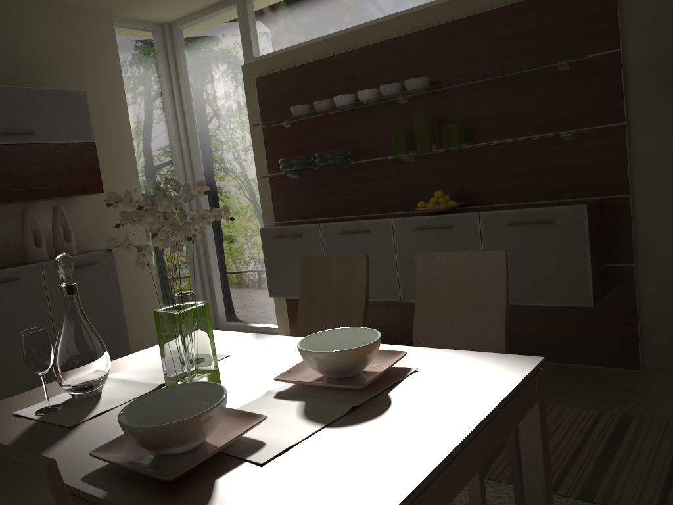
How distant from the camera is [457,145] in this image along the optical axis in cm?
368

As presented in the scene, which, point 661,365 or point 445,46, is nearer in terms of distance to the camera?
point 661,365

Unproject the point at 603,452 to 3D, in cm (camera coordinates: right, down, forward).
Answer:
(117, 88, 257)

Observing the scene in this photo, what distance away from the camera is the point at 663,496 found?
7.22 feet

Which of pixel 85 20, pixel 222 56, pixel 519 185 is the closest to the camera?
pixel 519 185

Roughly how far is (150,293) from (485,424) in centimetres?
446

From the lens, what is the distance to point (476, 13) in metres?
3.66

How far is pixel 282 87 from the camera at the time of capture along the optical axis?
4.68m

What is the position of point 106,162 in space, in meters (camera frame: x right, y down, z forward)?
(-1.95, -0.76, 4.92)

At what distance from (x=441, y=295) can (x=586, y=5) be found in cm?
216

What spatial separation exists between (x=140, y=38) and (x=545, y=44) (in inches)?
144

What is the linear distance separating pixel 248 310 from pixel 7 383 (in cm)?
219

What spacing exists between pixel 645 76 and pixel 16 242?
4.32 metres

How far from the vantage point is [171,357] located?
62.8 inches

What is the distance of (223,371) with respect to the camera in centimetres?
181

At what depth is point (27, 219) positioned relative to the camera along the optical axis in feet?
13.8

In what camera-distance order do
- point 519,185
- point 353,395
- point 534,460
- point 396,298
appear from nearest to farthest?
point 353,395, point 534,460, point 519,185, point 396,298

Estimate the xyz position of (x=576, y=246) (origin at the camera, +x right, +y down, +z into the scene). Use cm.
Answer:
(132, -3, 321)

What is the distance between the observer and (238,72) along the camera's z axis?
5.15 metres

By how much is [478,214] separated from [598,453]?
4.92ft

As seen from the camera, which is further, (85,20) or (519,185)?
(85,20)

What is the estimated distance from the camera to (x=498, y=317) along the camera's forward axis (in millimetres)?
2040

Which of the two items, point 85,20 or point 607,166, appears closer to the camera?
point 607,166
